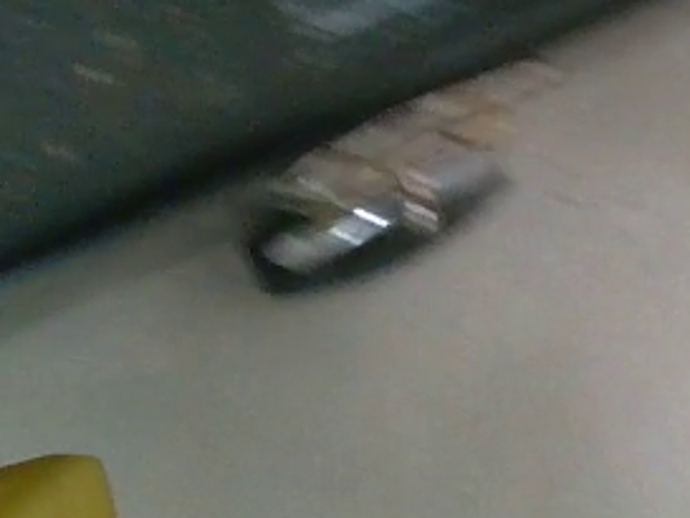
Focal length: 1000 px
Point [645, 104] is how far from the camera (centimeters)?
The camera sees point [645, 104] at a depth of 15.6 centimeters.

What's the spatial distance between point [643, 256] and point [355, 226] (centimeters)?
In the real scene, point [643, 256] and point [355, 226] are separated by 4.6 centimeters, point to point.

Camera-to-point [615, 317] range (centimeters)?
Along the camera's viewing axis, point [615, 317] is 15.5 centimeters out.

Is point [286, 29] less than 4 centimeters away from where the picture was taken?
Nope.

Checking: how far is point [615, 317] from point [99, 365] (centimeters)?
The distance separating point [615, 317] and point [99, 365] is roughly 7.7 centimeters.

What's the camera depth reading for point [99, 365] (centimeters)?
The image puts point [99, 365] at a depth of 15.0 centimeters.

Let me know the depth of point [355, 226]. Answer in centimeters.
Point [355, 226] has a depth from the camera of 15.3 centimeters.

